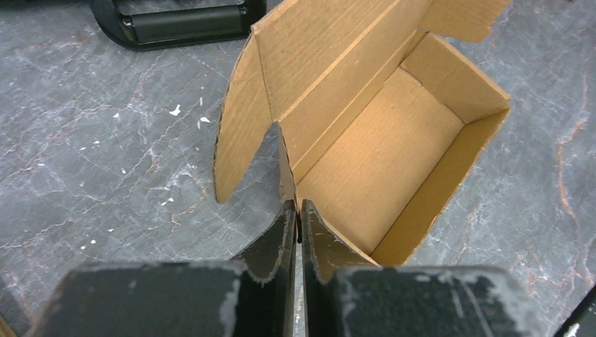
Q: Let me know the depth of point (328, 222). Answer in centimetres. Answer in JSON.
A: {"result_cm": 25.2}
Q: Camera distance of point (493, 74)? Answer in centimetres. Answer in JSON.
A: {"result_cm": 33.0}
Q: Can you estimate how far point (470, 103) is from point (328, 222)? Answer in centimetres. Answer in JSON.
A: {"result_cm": 17.0}
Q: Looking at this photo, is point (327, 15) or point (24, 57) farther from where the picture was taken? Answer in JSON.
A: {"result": "point (24, 57)"}
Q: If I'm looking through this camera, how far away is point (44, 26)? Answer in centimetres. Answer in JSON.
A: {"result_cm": 25.5}
